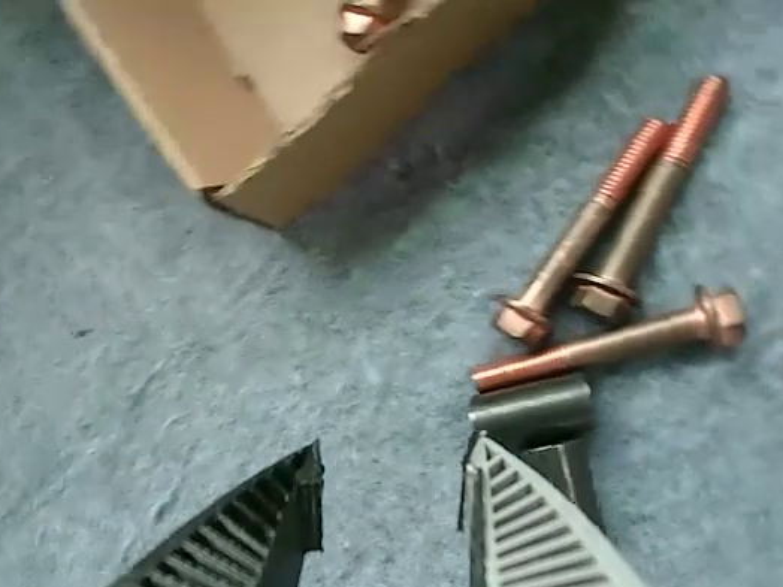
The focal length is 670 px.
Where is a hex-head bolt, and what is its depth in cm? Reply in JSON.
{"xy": [520, 320], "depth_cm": 19.4}
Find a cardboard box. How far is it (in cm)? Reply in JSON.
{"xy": [262, 111], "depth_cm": 23.1}
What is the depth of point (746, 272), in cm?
18.9
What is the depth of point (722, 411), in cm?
19.0
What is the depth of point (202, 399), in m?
0.241
